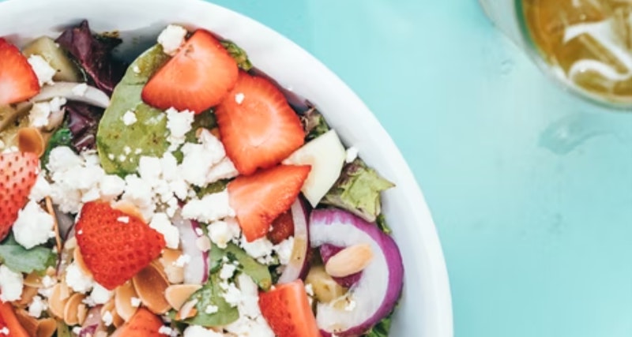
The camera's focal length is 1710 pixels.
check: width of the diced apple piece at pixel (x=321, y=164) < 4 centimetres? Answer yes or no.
yes
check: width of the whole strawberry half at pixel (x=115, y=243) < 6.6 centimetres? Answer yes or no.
yes
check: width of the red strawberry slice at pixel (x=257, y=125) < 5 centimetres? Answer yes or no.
yes
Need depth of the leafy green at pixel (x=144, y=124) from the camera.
Depth: 60.6 centimetres.
